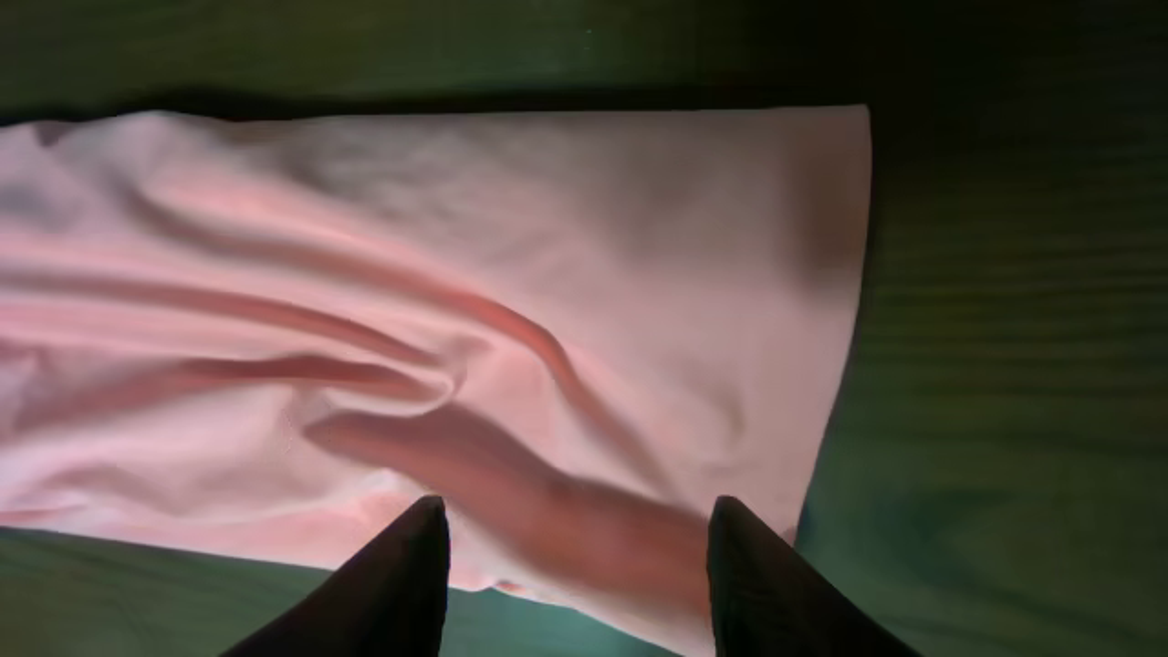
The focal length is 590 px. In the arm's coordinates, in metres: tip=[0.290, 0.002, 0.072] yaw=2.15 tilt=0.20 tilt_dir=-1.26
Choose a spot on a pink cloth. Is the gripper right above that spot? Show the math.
Pink cloth: at (577, 272)
Where the gripper would land: (629, 361)
Error right in the picture ≈ -0.014 m
Error up in the picture ≈ 0.024 m
Picture right, in the arm's axes = (cos(yaw), sin(yaw)) = (cos(2.15), sin(2.15)) = (-0.547, 0.837)
Picture up, in the arm's axes = (-sin(yaw), cos(yaw)) = (-0.837, -0.547)
Move = error right * picture right + error up * picture up = -0.014 * (-0.547, 0.837) + 0.024 * (-0.837, -0.547) = (-0.012, -0.025) m
New position = tip + move = (0.290, 0.002) + (-0.012, -0.025) = (0.278, -0.023) m
Distance to move = sqrt((-0.012)^2 + (-0.025)^2) = 0.028 m
Lined up (within 0.02 m)? 0.028 >= 0.02, so no
